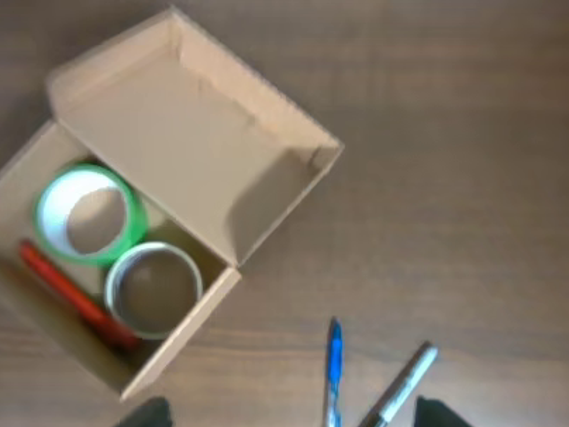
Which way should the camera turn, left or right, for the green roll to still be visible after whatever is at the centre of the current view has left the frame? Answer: left
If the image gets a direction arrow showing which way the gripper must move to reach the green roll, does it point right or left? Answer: left
